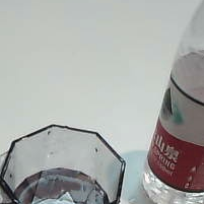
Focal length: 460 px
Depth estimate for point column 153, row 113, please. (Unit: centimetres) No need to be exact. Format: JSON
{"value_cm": 49}
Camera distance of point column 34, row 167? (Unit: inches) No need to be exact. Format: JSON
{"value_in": 13}
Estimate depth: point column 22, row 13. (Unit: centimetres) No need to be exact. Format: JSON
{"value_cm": 60}
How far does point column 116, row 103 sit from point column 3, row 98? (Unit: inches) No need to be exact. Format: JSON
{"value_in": 5}
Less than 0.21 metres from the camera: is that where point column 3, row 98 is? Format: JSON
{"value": false}
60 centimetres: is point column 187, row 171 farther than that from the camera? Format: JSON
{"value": false}
